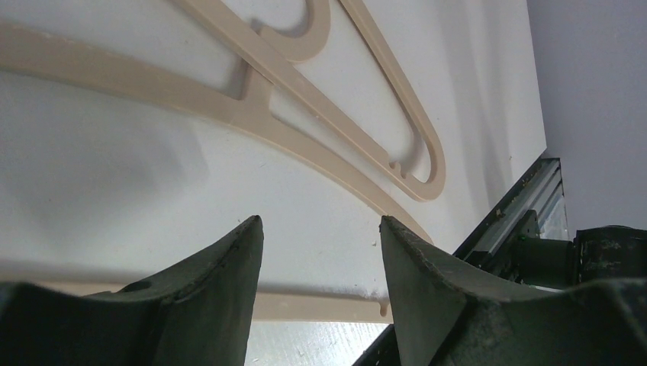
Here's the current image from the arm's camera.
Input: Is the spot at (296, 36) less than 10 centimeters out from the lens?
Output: No
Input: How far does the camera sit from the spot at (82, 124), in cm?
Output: 13
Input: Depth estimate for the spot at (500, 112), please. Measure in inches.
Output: 18
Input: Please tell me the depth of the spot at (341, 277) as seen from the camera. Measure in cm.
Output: 23
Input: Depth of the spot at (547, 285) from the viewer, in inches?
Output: 16
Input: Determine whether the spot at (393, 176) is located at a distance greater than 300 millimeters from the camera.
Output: No
